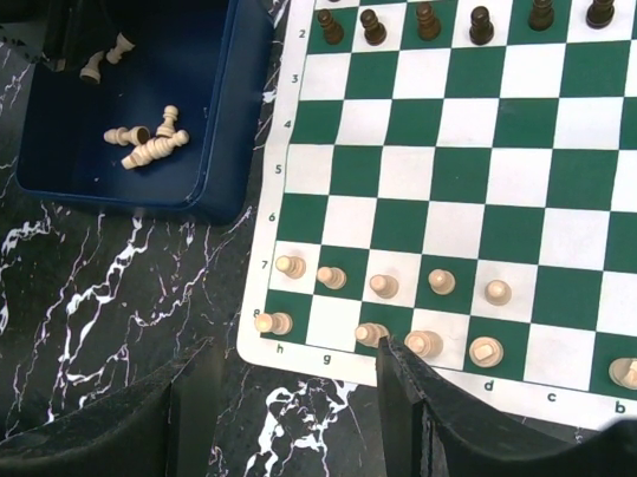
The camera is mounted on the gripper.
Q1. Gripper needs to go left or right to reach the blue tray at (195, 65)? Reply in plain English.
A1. To line up with the blue tray at (195, 65), the gripper must shift left.

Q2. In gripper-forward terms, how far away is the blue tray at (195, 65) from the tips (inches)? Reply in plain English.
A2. The approach depth from the fingertips to the blue tray at (195, 65) is about 13.4 inches.

